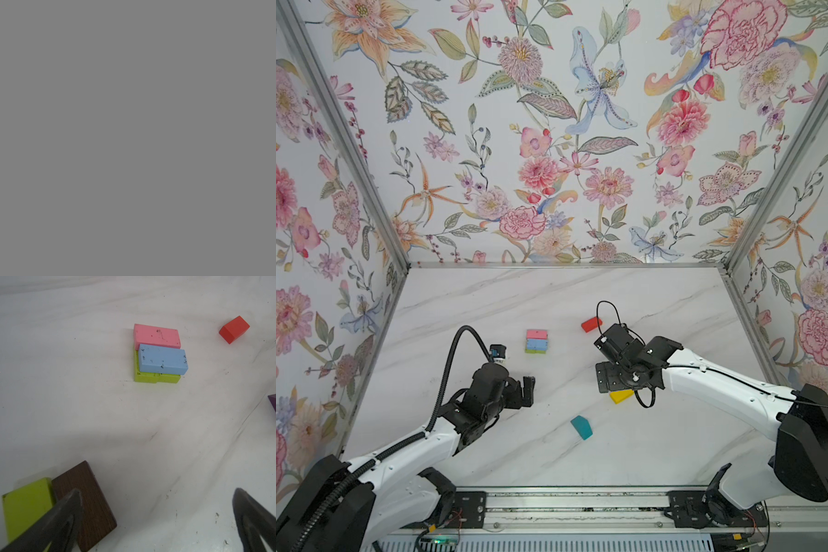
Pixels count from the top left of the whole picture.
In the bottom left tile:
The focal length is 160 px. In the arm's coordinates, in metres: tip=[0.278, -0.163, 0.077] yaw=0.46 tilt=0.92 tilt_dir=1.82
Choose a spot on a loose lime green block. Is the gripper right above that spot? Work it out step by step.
Loose lime green block: at (25, 507)
Where the gripper would land: (137, 494)
Offset right in the image ≈ -0.089 m
Offset up in the image ≈ -0.006 m
Image right, in the arm's axes = (cos(yaw), sin(yaw)) = (cos(0.46), sin(0.46)) = (0.896, 0.444)
Image up, in the arm's axes = (-sin(yaw), cos(yaw)) = (-0.444, 0.896)
Move = offset right × image right + offset up × image up = -0.089 × (0.896, 0.444) + (-0.006) × (-0.444, 0.896) = (-0.077, -0.045) m
New position = tip + move = (0.278, -0.163) + (-0.077, -0.045) = (0.201, -0.208) m
Length of the move = √((-0.077)² + (-0.045)²) = 0.089 m
Lined up (within 0.02 m)? 0.089 ≥ 0.02, so no
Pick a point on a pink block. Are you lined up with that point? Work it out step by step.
Pink block: at (157, 336)
Where the gripper would land: (137, 494)
Offset right in the image ≈ 0.013 m
Offset up in the image ≈ 0.172 m
Image right, in the arm's axes = (cos(yaw), sin(yaw)) = (cos(0.46), sin(0.46)) = (0.896, 0.444)
Image up, in the arm's axes = (-sin(yaw), cos(yaw)) = (-0.444, 0.896)
Move = offset right × image right + offset up × image up = 0.013 × (0.896, 0.444) + 0.172 × (-0.444, 0.896) = (-0.065, 0.160) m
New position = tip + move = (0.278, -0.163) + (-0.065, 0.160) = (0.213, -0.003) m
Length of the move = √((-0.065)² + 0.160²) = 0.173 m
Lined up (within 0.02 m)? 0.173 ≥ 0.02, so no
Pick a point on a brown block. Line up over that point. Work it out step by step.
Brown block: at (87, 502)
Where the gripper would land: (137, 494)
Offset right in the image ≈ -0.045 m
Offset up in the image ≈ -0.005 m
Image right, in the arm's axes = (cos(yaw), sin(yaw)) = (cos(0.46), sin(0.46)) = (0.896, 0.444)
Image up, in the arm's axes = (-sin(yaw), cos(yaw)) = (-0.444, 0.896)
Move = offset right × image right + offset up × image up = -0.045 × (0.896, 0.444) + (-0.005) × (-0.444, 0.896) = (-0.038, -0.024) m
New position = tip + move = (0.278, -0.163) + (-0.038, -0.024) = (0.240, -0.187) m
Length of the move = √((-0.038)² + (-0.024)²) = 0.045 m
Lined up to begin with (within 0.02 m)? 0.045 ≥ 0.02, so no
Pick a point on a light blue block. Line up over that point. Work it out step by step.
Light blue block: at (163, 358)
Where the gripper would land: (137, 494)
Offset right in the image ≈ 0.020 m
Offset up in the image ≈ 0.141 m
Image right, in the arm's axes = (cos(yaw), sin(yaw)) = (cos(0.46), sin(0.46)) = (0.896, 0.444)
Image up, in the arm's axes = (-sin(yaw), cos(yaw)) = (-0.444, 0.896)
Move = offset right × image right + offset up × image up = 0.020 × (0.896, 0.444) + 0.141 × (-0.444, 0.896) = (-0.045, 0.135) m
New position = tip + move = (0.278, -0.163) + (-0.045, 0.135) = (0.233, -0.028) m
Length of the move = √((-0.045)² + 0.135²) = 0.142 m
Lined up to begin with (within 0.02 m)? 0.142 ≥ 0.02, so no
